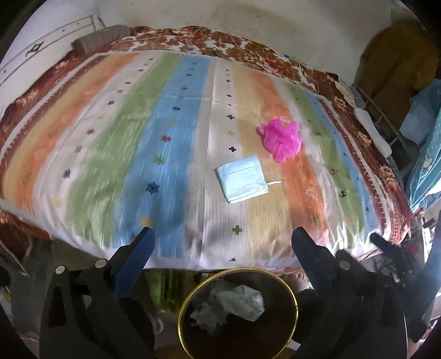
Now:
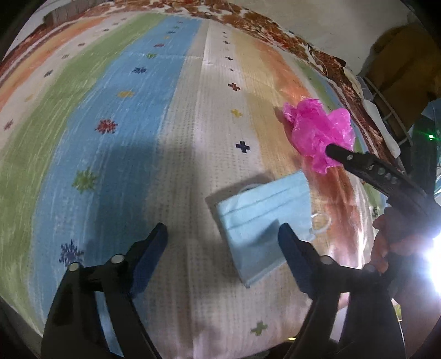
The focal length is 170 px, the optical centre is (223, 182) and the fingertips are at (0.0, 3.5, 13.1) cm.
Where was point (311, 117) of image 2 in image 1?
[273, 130]
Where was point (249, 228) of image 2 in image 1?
[230, 177]
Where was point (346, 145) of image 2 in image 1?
[295, 144]
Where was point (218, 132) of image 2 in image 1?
[220, 142]
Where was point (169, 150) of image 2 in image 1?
[197, 149]
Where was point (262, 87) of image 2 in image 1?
[249, 115]
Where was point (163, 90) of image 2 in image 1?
[191, 121]
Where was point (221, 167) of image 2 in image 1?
[221, 158]
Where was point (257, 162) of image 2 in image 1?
[240, 156]
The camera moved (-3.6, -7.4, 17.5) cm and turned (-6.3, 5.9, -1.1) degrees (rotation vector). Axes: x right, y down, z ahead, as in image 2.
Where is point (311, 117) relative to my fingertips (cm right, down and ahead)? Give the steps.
Match in image 1: (273, 130)
Lens distortion: too large to triangulate
Depth by eye ≈ 19.4 cm
Right of the camera ≈ 11.8 cm
Down from the camera ≈ -8.8 cm
From the fingertips = (right, down, depth) − fingertips = (11.8, -8.8, 19.4) − (0.0, 3.5, 13.1) = (11.8, -12.3, 6.3) cm
Is that point where the fingertips would close? no
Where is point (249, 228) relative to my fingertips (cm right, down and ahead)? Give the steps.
Match in image 1: (230, 177)
Lens distortion: small
Corrected for the turn = (230, 177) rotated by (6.3, -5.9, 1.1) degrees = (213, 158)
Shift in y = 158 − 228 = -70 px
Pixels from centre = 158 − 182 = -24 px
Depth = (focal length × move down − pixels from centre × move ahead) ÷ shift = (170 × (-7.4) − (-24) × 17.5) ÷ (-70) = (-1258 − (-420)) ÷ (-70) = -838 ÷ (-70) = 12.0 cm
Right of the camera ≈ 2.0 cm
Down from the camera ≈ 3.3 cm
From the fingertips = (right, down, depth) − fingertips = (2.0, 3.3, 12.0) − (0.0, 3.5, 13.1) = (2.0, -0.2, -1.1) cm
Is that point where the fingertips would close? yes
